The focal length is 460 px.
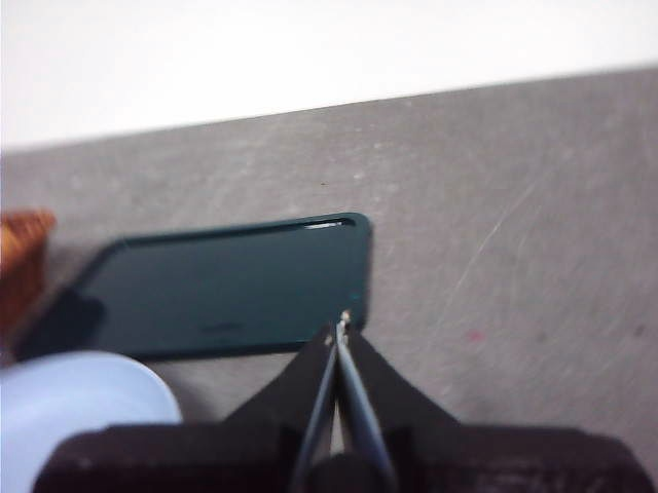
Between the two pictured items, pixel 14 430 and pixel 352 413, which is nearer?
pixel 352 413

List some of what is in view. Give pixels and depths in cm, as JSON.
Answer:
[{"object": "dark tray", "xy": [221, 289], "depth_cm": 35.9}]

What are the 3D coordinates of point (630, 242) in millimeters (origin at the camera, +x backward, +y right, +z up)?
(-329, 207, 2)

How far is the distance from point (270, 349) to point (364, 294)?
7.4 cm

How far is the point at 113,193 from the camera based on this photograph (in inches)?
22.90

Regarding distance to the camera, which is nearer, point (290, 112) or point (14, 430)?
point (14, 430)

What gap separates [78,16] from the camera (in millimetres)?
704

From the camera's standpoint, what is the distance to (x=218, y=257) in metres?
0.397

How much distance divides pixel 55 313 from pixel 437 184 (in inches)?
13.93

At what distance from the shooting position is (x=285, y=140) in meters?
0.641

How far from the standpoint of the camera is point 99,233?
48.9 cm

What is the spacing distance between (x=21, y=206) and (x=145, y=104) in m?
0.267

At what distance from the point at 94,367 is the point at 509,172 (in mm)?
384

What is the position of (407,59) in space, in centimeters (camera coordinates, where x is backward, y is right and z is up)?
(-68.9, 10.4, 27.6)

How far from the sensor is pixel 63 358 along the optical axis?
290 millimetres

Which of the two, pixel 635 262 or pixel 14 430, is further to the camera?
pixel 635 262

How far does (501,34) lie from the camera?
656mm

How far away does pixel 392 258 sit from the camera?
14.35 inches
